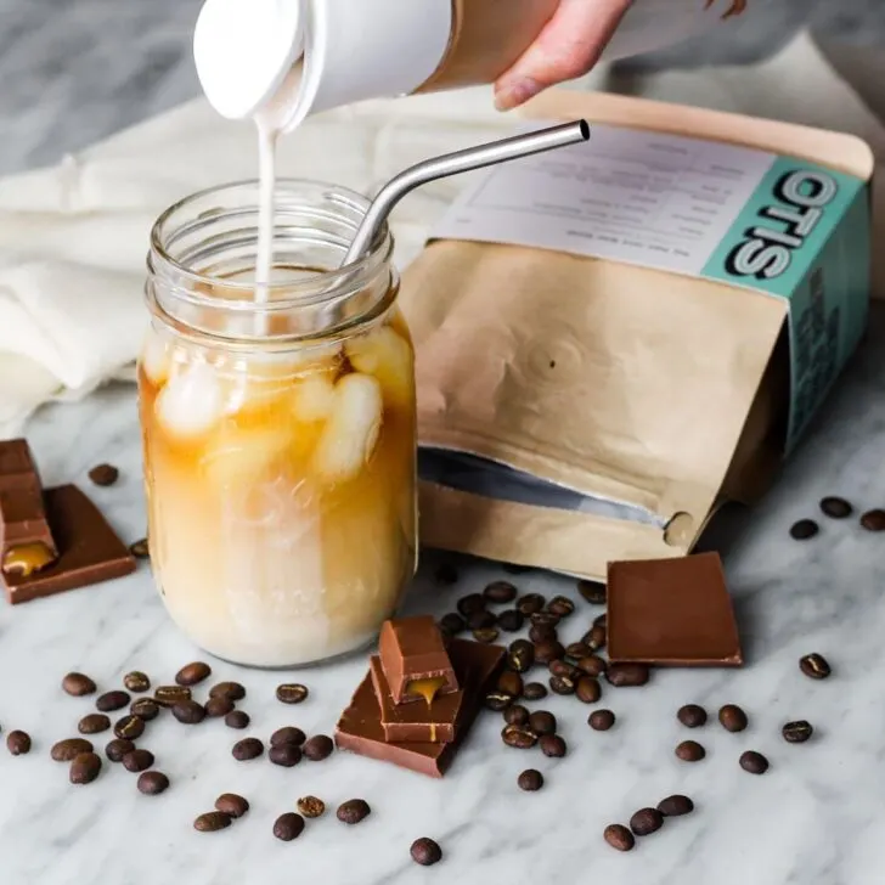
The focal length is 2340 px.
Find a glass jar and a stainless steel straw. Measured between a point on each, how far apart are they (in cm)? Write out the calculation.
Glass jar: at (277, 428), depth ≈ 65.3 cm
Stainless steel straw: at (456, 169), depth ≈ 65.4 cm
Gap in the image plane ≈ 8.8 cm
Depth gap = 65.4 - 65.3 = 0.1 cm
Distance = √(gap in the image plane² + depth gap²) = √(8.8² + 0.1²) = 8.8 cm
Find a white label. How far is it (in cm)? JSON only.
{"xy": [614, 199], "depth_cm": 80.6}
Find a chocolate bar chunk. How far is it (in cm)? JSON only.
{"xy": [417, 753], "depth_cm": 66.0}
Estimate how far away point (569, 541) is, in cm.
73.3
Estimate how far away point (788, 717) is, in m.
0.68
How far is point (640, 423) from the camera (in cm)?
75.0
